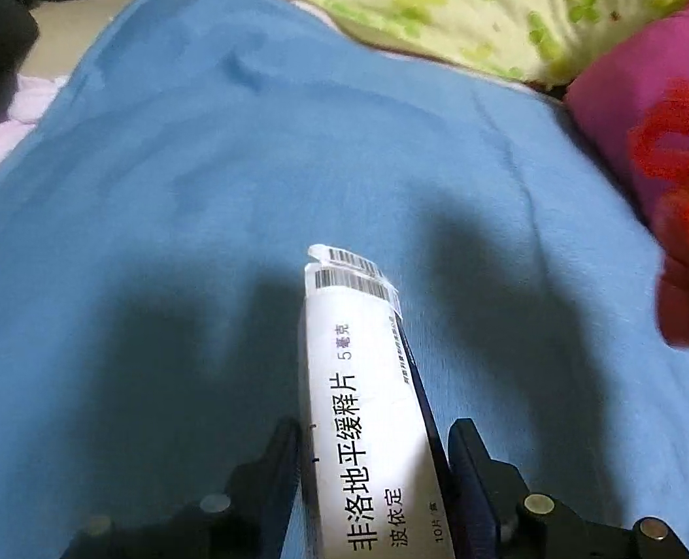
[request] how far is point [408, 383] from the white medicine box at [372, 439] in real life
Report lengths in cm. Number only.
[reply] 2.7
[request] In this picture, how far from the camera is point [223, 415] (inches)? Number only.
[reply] 7.3
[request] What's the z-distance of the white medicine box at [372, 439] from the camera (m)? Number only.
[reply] 0.101
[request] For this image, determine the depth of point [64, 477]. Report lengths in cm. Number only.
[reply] 14.7
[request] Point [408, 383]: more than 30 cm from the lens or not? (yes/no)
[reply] no
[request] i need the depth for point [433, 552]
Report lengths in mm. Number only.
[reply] 80
